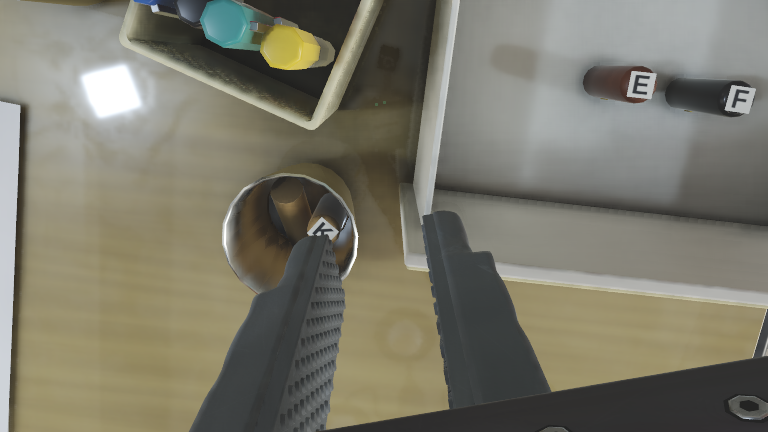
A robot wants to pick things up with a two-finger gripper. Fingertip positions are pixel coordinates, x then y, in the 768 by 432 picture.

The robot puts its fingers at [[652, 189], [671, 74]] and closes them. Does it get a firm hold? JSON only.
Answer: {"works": false, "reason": "misses"}

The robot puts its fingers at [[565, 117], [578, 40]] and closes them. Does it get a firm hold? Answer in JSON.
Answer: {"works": false, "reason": "slips"}

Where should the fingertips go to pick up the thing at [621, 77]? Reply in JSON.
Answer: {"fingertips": [[609, 121], [622, 44]]}

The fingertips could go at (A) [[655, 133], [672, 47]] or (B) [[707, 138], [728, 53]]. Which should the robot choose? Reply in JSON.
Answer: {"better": "B", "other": "slips"}

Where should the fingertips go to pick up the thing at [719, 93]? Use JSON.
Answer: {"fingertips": [[697, 133], [714, 56]]}

